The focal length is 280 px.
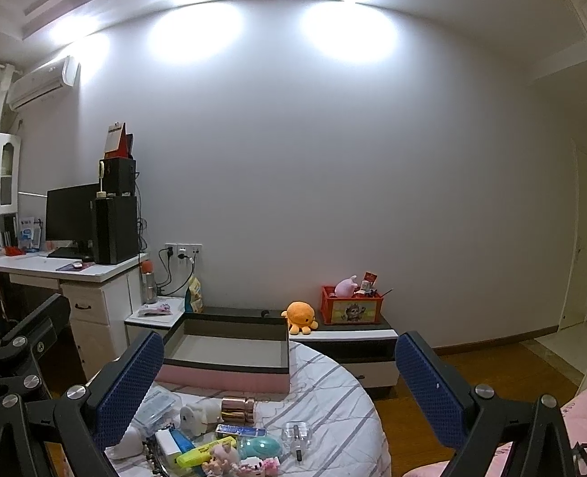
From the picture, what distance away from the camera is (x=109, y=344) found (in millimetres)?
1104

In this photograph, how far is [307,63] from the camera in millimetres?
1488

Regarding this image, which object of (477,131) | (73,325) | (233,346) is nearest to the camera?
(233,346)

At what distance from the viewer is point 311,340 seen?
1.306 meters

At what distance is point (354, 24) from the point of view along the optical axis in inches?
57.45

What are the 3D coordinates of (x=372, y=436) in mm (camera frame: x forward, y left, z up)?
(347, -132, -312)

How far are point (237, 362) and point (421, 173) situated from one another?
1.561m

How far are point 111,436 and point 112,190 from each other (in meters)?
1.547

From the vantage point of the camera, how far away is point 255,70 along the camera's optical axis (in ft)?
4.857

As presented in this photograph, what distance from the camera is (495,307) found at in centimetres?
174.6

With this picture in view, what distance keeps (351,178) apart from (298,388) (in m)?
1.323

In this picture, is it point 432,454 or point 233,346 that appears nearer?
point 233,346

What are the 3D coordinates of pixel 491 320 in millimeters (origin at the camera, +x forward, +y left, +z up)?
(1758, -1615, -625)

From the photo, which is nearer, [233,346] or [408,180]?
[233,346]

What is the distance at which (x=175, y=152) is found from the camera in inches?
59.93

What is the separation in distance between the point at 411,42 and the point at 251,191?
1574 millimetres

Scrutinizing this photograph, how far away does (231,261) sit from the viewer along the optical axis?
5.305ft

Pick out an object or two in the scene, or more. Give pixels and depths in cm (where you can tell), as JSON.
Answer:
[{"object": "tube", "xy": [240, 431], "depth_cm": 34.2}, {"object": "white cup", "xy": [127, 441]}, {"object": "box", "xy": [225, 376], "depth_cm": 45.5}, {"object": "clear case", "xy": [155, 406]}]
